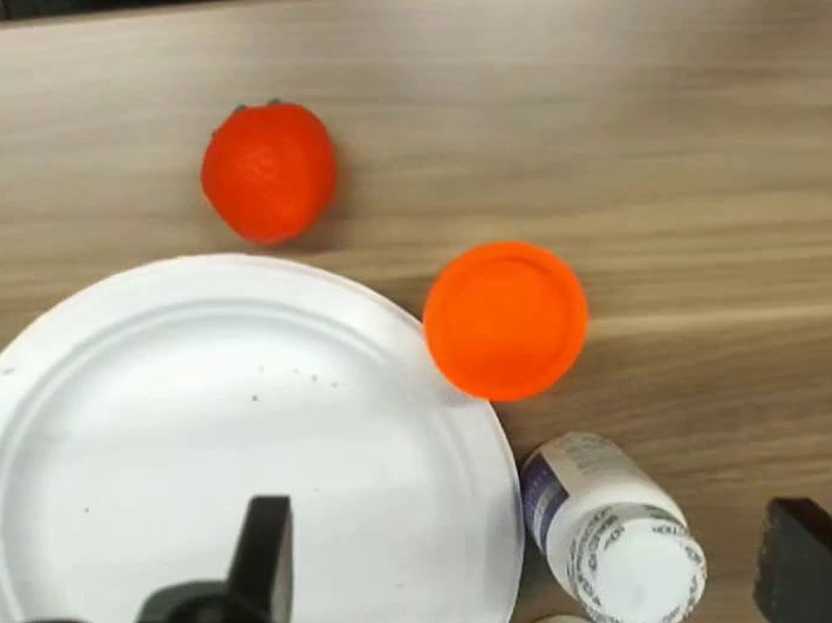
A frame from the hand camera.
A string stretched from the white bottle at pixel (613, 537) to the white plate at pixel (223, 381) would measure 15 cm.
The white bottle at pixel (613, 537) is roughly 4 cm across.
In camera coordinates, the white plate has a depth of 33 cm.
